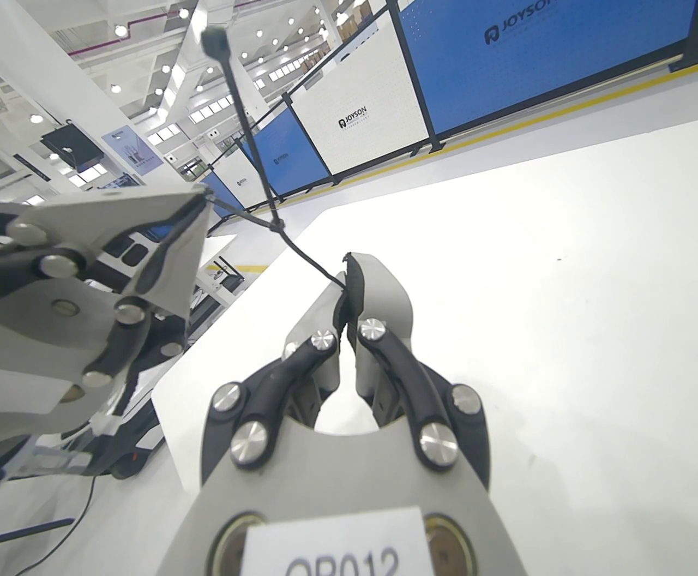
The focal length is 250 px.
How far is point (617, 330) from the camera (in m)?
0.179
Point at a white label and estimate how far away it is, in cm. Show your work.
Pixel: (386, 543)
Edge pixels: (245, 541), (426, 541)
Size in the image = 426 - 245 = 181 px
Physical size ≈ 3.2 cm
Depth = focal length * physical size / size in the image = 250 * 3.2 / 181 = 4.4 cm
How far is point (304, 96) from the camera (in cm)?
246.5
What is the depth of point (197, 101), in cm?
473.1
